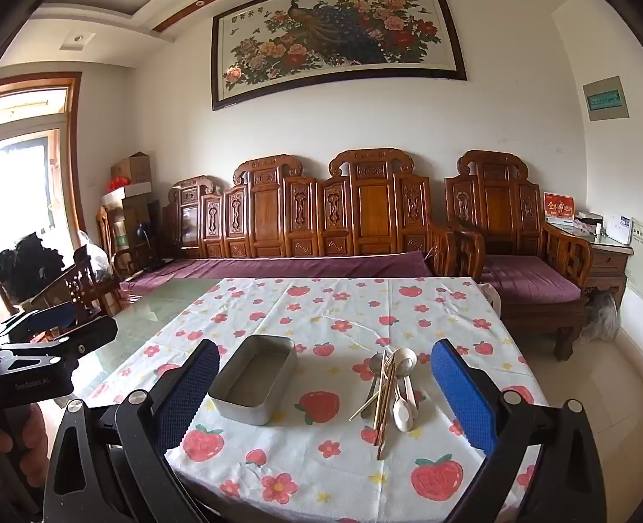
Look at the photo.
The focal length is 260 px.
At which pixel can you see the open metal tin, and how far away, in m?

column 254, row 384, 0.48 m

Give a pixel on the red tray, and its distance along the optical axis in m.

I can't spot any red tray.

What's the camera's distance to the spot at column 315, row 325?

0.69 m.

